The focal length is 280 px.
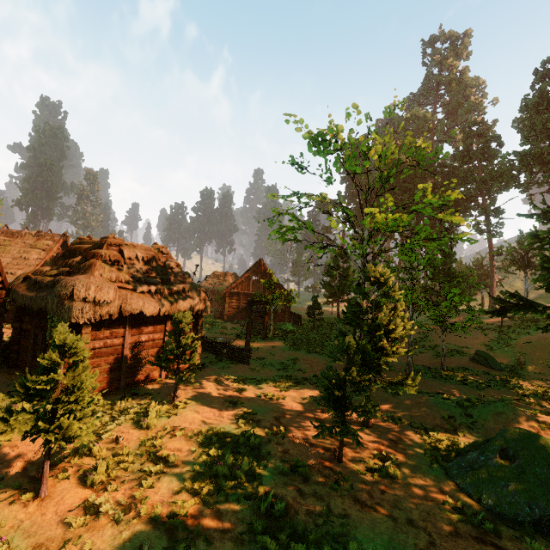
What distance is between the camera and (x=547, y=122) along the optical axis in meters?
32.0

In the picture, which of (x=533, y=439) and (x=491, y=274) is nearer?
(x=533, y=439)

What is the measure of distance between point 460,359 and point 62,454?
75.6 feet

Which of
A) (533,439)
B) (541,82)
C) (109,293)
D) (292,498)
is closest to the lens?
(292,498)

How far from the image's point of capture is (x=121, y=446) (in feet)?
26.1

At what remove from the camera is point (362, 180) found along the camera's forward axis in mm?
57125

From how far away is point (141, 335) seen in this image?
40.8 feet

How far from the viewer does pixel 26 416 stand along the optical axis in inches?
231

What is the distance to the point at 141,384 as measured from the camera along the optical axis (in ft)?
41.2

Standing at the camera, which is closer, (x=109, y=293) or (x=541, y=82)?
(x=109, y=293)

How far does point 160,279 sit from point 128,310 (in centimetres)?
250

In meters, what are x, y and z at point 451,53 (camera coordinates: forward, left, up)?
(56.66, -36.38, 45.59)

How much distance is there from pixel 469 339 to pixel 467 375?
10.2 meters

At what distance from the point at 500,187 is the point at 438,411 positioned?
40594mm

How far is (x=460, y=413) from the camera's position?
11109 mm

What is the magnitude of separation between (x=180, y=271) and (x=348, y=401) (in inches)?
412

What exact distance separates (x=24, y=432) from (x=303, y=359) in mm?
14197

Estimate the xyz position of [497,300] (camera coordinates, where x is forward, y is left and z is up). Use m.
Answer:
(15.87, -12.82, -1.46)

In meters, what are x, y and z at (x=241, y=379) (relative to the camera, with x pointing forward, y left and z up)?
(14.91, 1.84, -5.66)

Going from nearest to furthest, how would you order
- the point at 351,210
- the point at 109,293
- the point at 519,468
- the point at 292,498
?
the point at 292,498
the point at 519,468
the point at 109,293
the point at 351,210

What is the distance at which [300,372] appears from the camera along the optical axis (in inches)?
634

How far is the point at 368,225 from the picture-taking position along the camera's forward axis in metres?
12.1

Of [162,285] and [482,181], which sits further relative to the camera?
[482,181]
